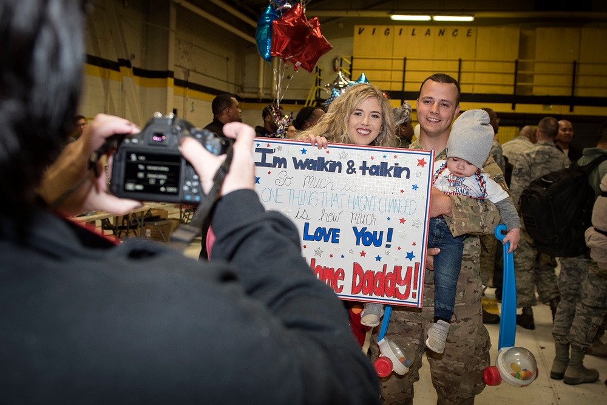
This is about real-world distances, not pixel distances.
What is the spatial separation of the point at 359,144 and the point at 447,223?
569 mm

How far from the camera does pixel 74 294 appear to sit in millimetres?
456

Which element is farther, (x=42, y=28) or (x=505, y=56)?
(x=505, y=56)

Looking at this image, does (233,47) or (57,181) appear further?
(233,47)

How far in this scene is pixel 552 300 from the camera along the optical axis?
174 inches

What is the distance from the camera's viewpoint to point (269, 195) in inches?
88.9

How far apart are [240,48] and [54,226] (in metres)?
15.6

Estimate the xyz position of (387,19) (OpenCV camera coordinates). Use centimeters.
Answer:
(251, -548, 1449)

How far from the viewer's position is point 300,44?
378 cm

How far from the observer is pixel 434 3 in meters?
13.6

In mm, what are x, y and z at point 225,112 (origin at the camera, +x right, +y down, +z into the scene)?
(-761, -877, 4727)

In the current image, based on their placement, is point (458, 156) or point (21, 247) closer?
point (21, 247)

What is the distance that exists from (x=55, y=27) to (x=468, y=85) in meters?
12.9

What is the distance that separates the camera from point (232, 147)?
802 millimetres

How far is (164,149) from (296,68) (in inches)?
125

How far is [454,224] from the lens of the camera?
2174 mm

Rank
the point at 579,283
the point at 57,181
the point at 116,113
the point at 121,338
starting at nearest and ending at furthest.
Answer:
1. the point at 121,338
2. the point at 57,181
3. the point at 579,283
4. the point at 116,113

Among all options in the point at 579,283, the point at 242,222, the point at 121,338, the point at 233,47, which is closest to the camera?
the point at 121,338

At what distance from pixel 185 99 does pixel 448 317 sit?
438 inches

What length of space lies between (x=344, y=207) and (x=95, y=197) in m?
1.42

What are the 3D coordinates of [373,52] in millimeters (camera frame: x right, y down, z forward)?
(1816, -3917, 12656)

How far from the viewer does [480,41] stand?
12297 millimetres

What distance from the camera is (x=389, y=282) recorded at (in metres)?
2.19
